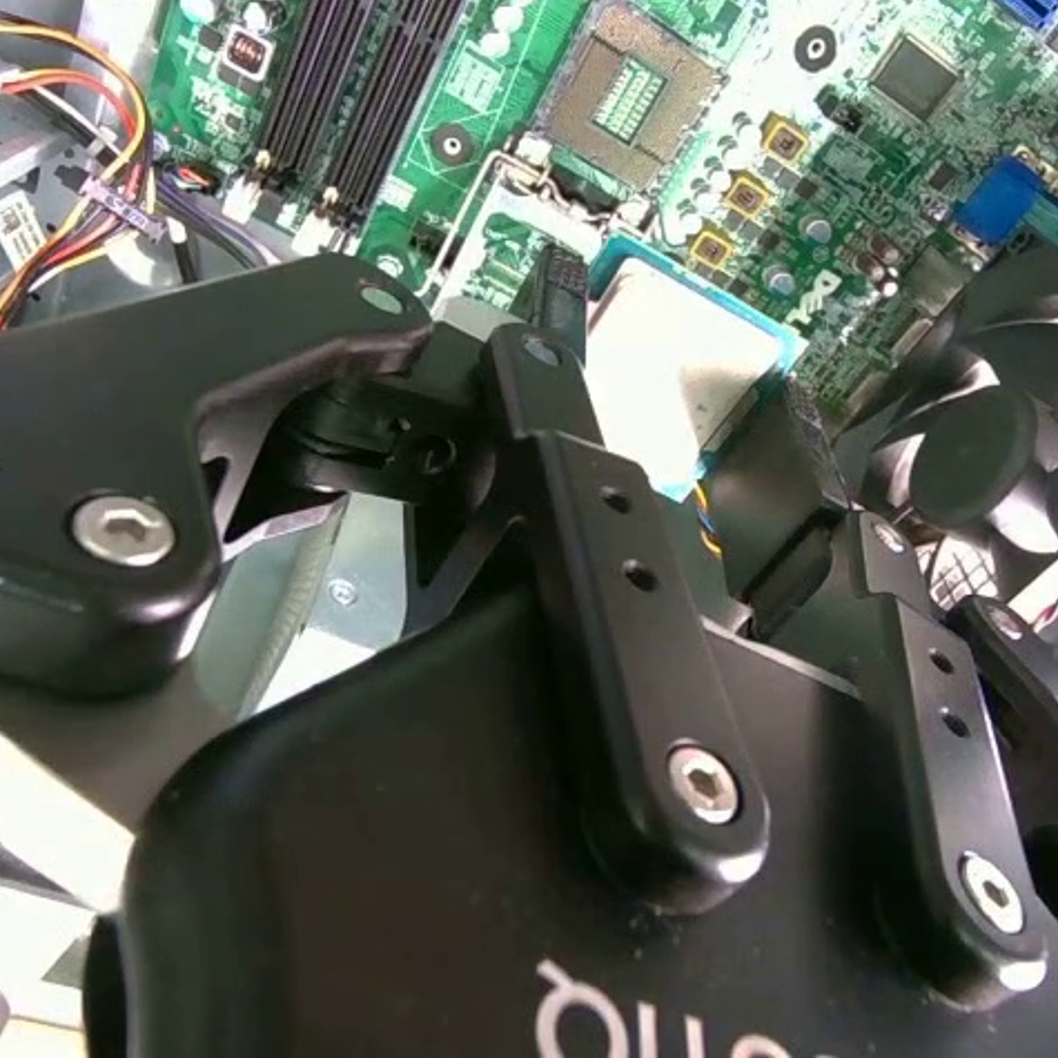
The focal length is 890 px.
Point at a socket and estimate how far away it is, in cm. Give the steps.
Pixel: (631, 90)
Edge pixels: (592, 161), (668, 33)
Span in pixels = √((668 − 592)² + (161 − 33)²) = 149 px
Actual span ≈ 3.9 cm
Distance = focal length × actual span ÷ span in pixels = 890 × 3.9 ÷ 149 = 23.3 cm
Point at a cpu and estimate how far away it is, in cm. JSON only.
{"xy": [664, 357], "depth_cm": 15.0}
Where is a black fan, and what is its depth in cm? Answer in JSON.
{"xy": [1032, 415], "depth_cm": 19.6}
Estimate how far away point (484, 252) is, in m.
0.274
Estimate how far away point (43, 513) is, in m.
0.063
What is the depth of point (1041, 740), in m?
0.114
